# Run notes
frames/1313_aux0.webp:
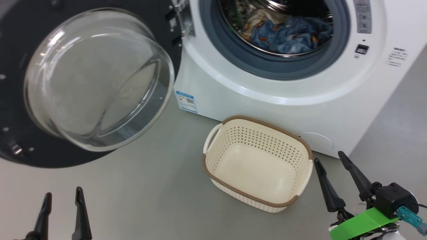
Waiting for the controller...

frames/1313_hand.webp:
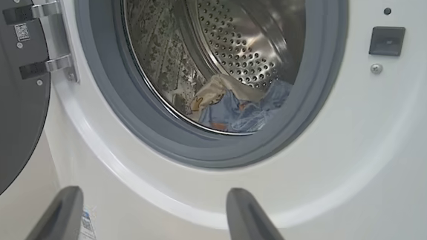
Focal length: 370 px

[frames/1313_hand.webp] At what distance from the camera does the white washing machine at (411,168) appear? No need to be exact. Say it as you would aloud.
Three hundred twenty-five millimetres

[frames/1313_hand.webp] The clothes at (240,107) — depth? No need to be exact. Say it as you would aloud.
Six hundred forty-one millimetres

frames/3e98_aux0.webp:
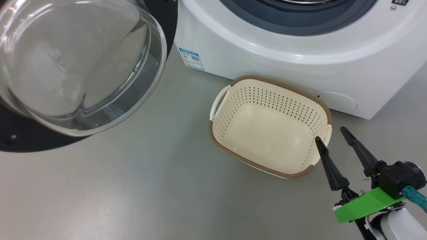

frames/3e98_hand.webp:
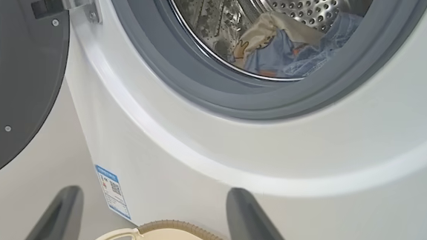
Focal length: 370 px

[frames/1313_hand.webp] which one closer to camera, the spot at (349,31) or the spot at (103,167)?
The spot at (349,31)

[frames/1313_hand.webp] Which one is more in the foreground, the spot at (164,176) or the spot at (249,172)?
The spot at (249,172)

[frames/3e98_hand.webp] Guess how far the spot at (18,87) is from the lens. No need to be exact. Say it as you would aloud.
Four hundred thirty-five millimetres

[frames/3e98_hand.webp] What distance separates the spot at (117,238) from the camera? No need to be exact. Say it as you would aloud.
Four hundred fifty-eight millimetres

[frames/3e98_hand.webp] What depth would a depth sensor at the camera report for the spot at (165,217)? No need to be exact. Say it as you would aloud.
Five hundred sixty-three millimetres

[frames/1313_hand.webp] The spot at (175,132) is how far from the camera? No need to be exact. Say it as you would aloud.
Five hundred nine millimetres

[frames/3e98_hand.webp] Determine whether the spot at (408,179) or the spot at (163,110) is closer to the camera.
The spot at (408,179)

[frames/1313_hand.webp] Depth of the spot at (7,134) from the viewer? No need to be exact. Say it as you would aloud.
Four hundred seventy-eight millimetres

